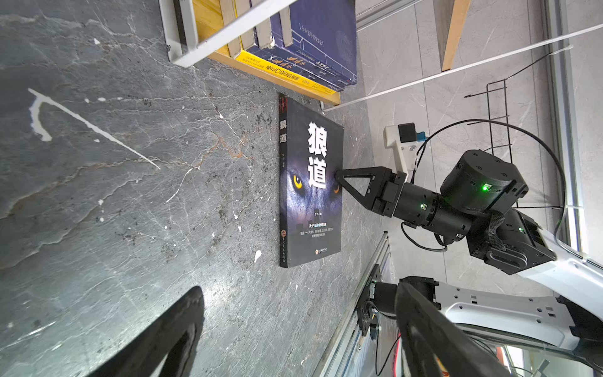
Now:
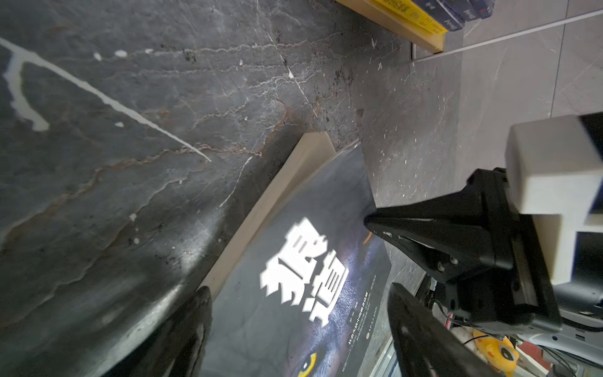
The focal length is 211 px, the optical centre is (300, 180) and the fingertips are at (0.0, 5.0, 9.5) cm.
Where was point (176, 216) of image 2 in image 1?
[133, 205]
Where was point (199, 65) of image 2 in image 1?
[153, 107]
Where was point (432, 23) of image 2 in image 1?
[321, 86]
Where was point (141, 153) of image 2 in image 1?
[110, 159]
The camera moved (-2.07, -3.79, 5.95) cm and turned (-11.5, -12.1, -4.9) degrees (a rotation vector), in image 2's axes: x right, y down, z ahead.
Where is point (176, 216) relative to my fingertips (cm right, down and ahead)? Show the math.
Match in image 1: (133, 205)
Lens distortion: small
With the camera's turn undone = (133, 205) rotated by (11.5, 12.1, 4.9) degrees = (196, 151)
Shift in y = 151 − 216 = -65 px
Pixels from centre = 151 − 180 = -29 px
Depth = (focal length × move down − pixels from centre × move ahead) ÷ shift = (211 × (-3.79) − (-29) × 5.95) ÷ (-65) = (-799.69 − (-172.55)) ÷ (-65) = -627.14 ÷ (-65) = 9.6 cm
Right of the camera = (x − centre x) × depth ÷ focal length = (176 − 300) × 9.6 ÷ 211 = -5.6 cm
Down from the camera = (y − centre y) × depth ÷ focal length = (216 − 180) × 9.6 ÷ 211 = 1.6 cm
Offset = (right, down, depth) − fingertips = (-5.6, 1.6, 9.6) − (0.0, 5.0, 9.5) = (-5.6, -3.4, 0.1) cm
Between the fingers? no
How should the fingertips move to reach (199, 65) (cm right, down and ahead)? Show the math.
Match in image 1: (153, 107)
Lens distortion: small
With the camera's turn undone = (153, 107) rotated by (11.5, 12.1, 4.9) degrees = (209, 57)
Shift in x = 209 − 199 = 10 px
Pixels from centre = 209 − 300 = -91 px
Depth = (focal length × move right − pixels from centre × move ahead) ÷ shift = (211 × (-2.07) − (-91) × 5.95) ÷ 10 = (-436.77 − (-541.45)) ÷ 10 = 104.68 ÷ 10 = 10.5 cm
Right of the camera ≈ -5.0 cm
Down from the camera ≈ -5.4 cm
Offset = (right, down, depth) − fingertips = (-5.0, -5.4, 10.5) − (0.0, 5.0, 9.5) = (-5.0, -10.4, 1.0) cm
Between the fingers? no
